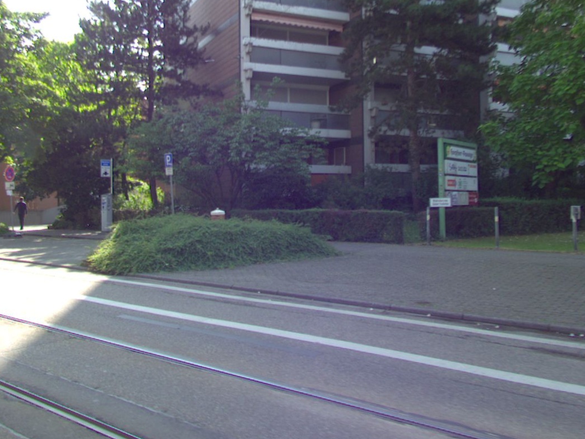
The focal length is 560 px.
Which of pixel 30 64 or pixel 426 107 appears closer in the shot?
pixel 30 64

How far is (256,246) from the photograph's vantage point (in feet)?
37.9

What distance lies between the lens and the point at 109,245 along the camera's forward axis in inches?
699

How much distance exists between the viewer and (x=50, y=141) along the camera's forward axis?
75.8 feet

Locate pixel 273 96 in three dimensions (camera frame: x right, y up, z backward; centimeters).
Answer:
(-83, 512, -2381)

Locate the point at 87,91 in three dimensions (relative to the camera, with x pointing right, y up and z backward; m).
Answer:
(-10.21, 6.20, -26.62)

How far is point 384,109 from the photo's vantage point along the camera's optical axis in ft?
85.3

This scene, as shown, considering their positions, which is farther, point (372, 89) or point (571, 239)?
point (372, 89)

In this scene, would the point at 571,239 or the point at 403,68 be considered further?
the point at 403,68

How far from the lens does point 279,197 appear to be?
69.9 ft

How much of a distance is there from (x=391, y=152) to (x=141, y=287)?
17892 mm

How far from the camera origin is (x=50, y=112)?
23.1 meters

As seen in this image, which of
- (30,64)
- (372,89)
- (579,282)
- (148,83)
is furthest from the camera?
(372,89)

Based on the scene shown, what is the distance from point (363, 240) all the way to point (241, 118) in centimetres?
835

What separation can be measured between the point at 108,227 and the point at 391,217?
14053 mm

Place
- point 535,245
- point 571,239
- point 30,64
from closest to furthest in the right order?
1. point 535,245
2. point 571,239
3. point 30,64

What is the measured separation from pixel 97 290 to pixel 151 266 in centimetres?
217

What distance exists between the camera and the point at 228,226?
12.7 m

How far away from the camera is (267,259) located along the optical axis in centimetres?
1148

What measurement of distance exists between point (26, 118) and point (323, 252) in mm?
13372

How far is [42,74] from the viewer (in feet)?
72.0

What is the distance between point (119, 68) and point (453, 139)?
46.9 feet

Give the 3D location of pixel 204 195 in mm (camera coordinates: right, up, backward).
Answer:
(-4611, 1208, -28704)
